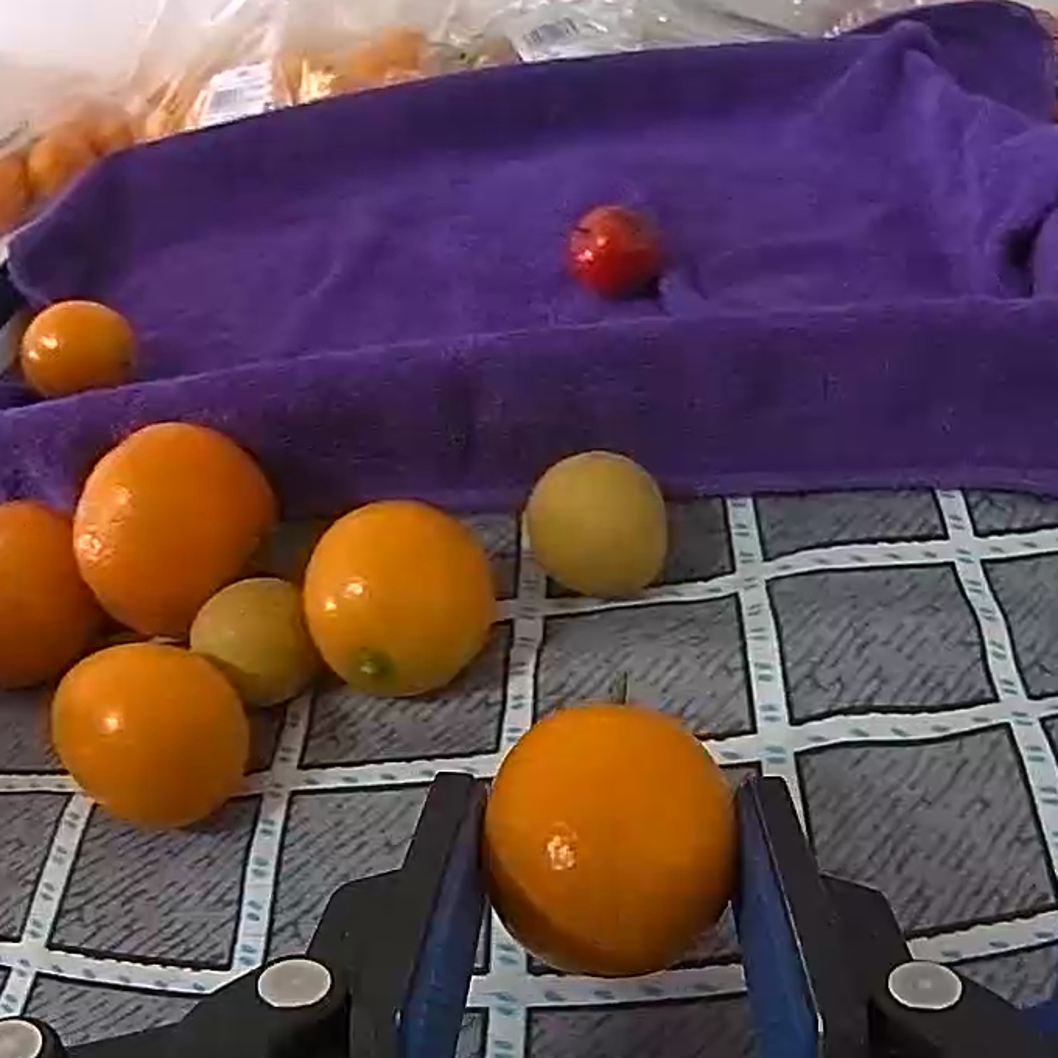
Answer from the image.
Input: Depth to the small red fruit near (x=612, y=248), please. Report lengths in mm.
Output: 237 millimeters.
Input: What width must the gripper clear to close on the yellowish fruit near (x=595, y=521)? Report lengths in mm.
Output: 26 millimeters.
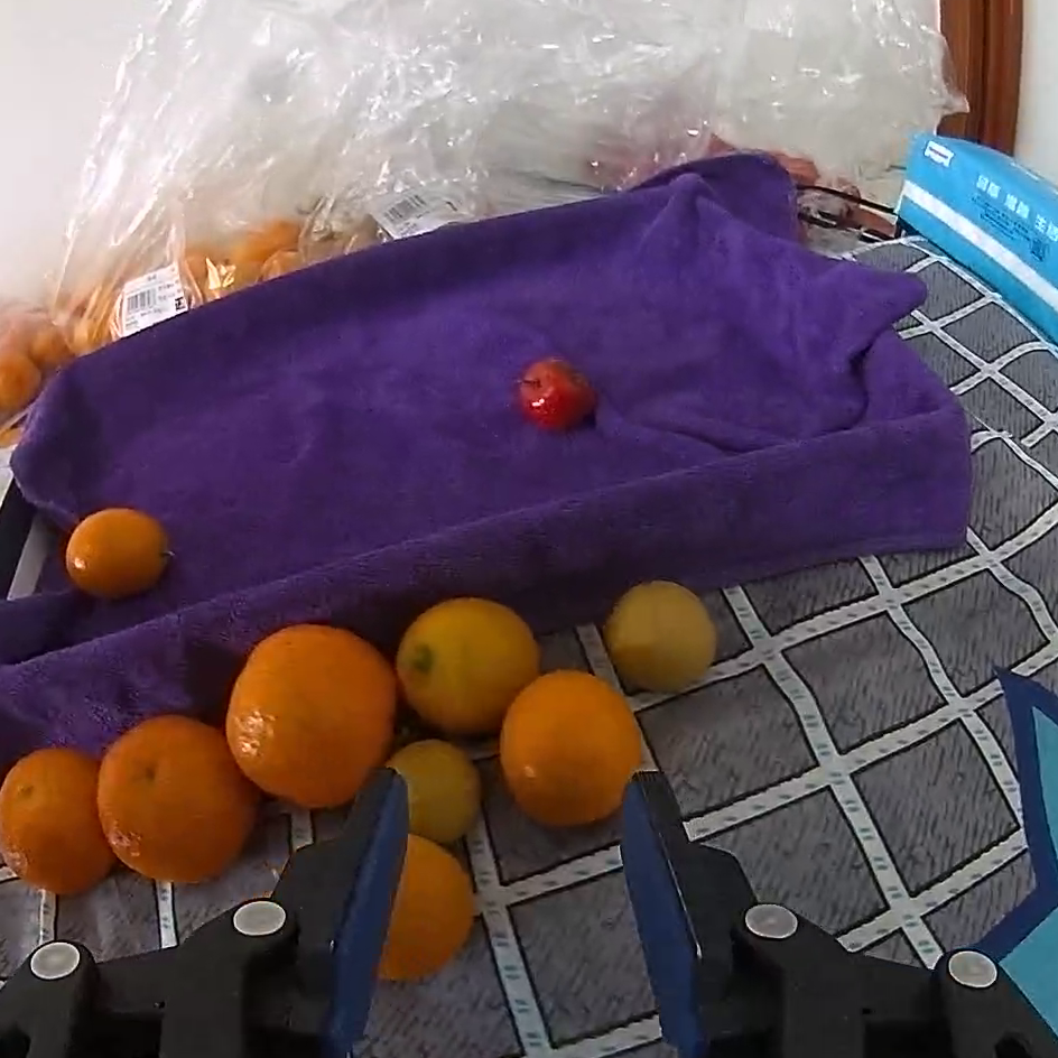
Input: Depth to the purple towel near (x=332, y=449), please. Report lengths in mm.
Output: 240 millimeters.
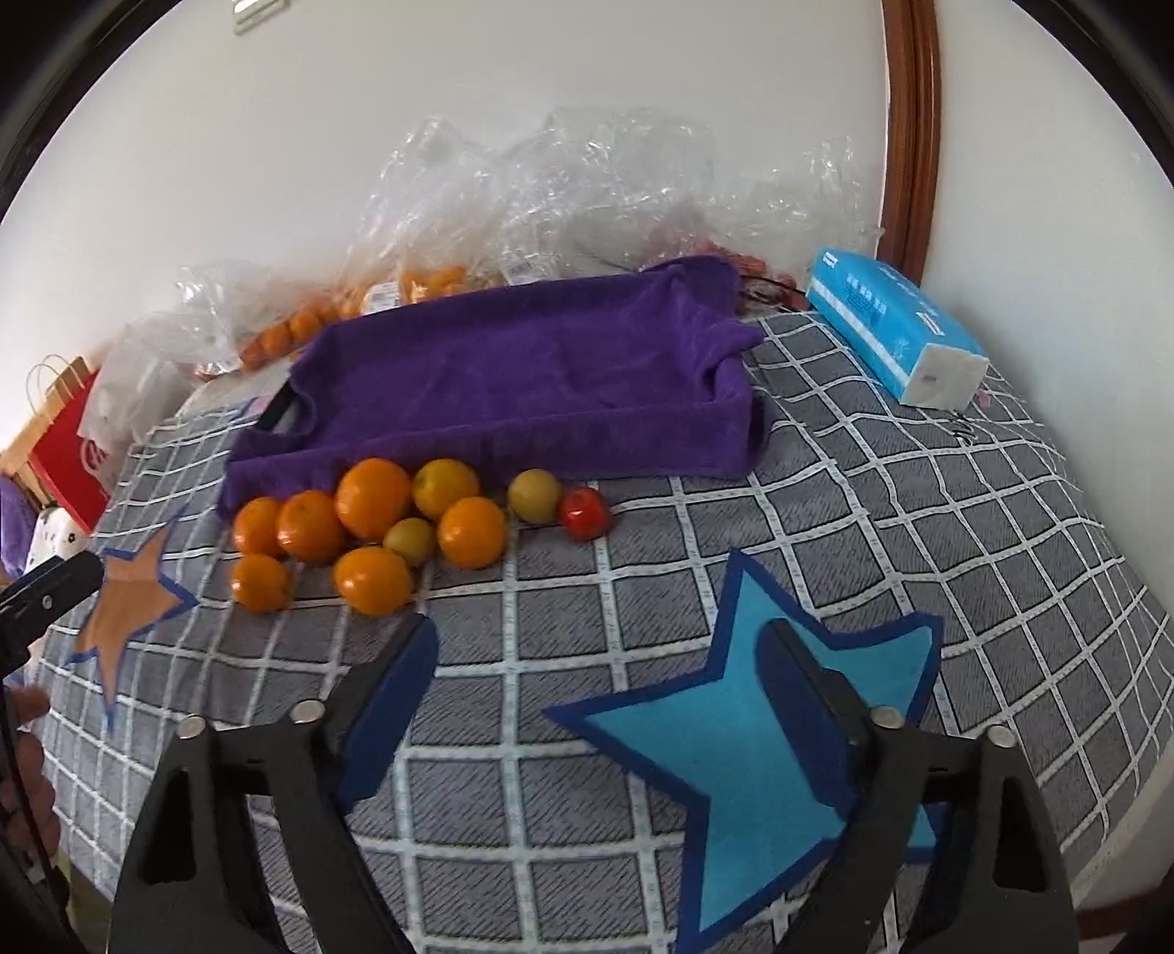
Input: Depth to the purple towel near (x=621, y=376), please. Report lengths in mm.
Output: 299 millimeters.
